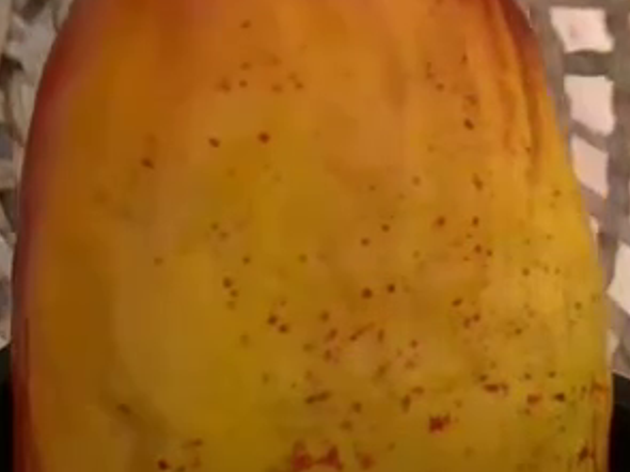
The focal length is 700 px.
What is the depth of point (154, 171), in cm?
6.6
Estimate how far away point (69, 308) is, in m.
0.069
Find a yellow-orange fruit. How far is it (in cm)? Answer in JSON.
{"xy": [308, 263], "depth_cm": 6.5}
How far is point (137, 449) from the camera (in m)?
0.066
